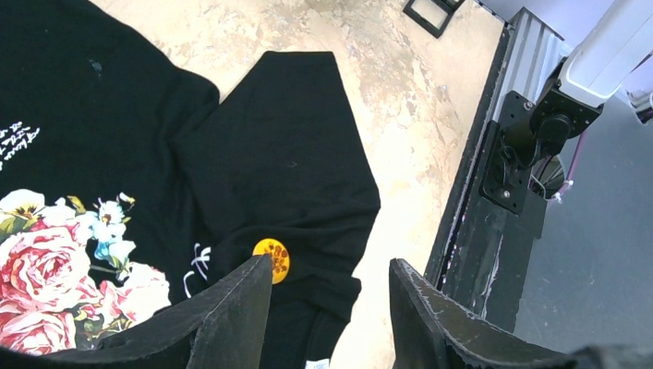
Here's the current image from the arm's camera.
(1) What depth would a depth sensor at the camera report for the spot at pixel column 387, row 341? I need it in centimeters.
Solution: 42.8 cm
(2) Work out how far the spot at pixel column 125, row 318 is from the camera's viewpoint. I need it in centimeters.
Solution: 35.4 cm
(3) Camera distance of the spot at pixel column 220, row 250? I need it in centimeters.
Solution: 38.0 cm
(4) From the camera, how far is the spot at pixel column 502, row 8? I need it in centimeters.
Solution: 70.4 cm
